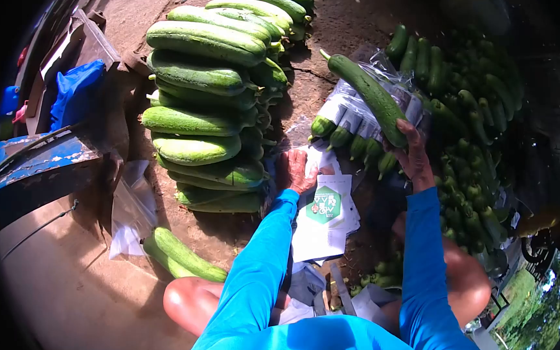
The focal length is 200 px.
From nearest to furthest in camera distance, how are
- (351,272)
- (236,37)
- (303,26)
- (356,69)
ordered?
(236,37) < (356,69) < (303,26) < (351,272)

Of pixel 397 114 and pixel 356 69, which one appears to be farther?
pixel 356 69

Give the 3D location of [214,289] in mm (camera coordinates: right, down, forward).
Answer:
(-152, 252, 373)

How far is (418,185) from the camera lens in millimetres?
325

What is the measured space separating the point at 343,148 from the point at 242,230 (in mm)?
409

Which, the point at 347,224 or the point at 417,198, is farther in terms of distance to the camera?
the point at 347,224

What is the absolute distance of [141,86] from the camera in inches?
21.22

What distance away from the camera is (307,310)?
0.43 metres

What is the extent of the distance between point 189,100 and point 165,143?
105 millimetres

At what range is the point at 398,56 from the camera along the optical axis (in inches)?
19.70

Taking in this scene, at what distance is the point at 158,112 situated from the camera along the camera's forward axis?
326mm

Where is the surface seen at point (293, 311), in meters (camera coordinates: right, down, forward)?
(0.029, 0.349, 0.423)

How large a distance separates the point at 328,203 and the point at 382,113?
351 millimetres

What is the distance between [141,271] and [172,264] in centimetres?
26.2

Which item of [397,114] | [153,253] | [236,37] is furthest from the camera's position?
[153,253]

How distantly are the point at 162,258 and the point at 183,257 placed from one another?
96mm

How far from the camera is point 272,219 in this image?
45.5 centimetres

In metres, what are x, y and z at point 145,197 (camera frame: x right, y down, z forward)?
(-0.477, 0.070, 0.581)

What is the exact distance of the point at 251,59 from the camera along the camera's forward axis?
24.2 centimetres

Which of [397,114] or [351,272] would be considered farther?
[351,272]

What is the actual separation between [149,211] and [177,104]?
18.23 inches

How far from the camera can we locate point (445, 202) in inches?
19.99

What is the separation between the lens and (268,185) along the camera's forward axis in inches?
23.83
